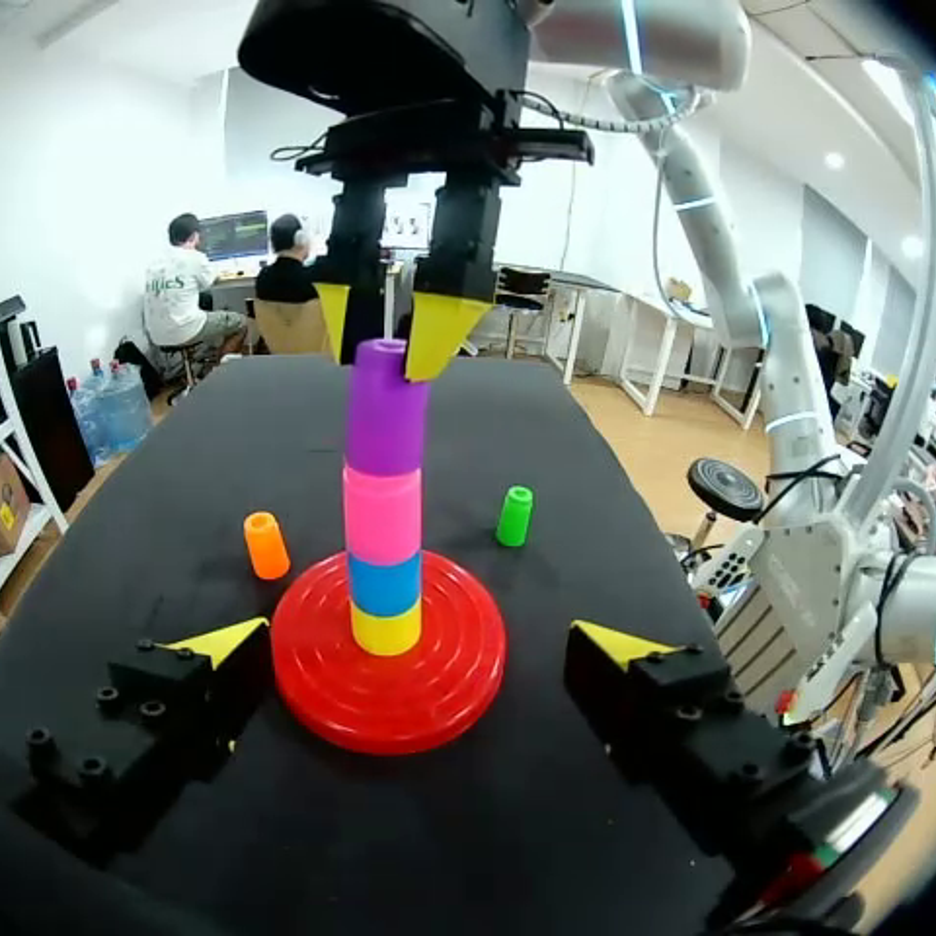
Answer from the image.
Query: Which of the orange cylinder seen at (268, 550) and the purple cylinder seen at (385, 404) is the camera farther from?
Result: orange cylinder
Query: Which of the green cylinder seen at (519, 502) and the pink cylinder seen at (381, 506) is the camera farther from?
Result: green cylinder
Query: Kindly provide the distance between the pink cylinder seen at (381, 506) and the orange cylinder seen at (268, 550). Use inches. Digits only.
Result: 6.8
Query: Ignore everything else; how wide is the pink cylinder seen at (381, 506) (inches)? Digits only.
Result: 1.4
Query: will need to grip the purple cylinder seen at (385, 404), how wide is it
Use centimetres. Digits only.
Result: 3.2
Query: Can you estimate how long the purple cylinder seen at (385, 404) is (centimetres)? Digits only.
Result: 5.9
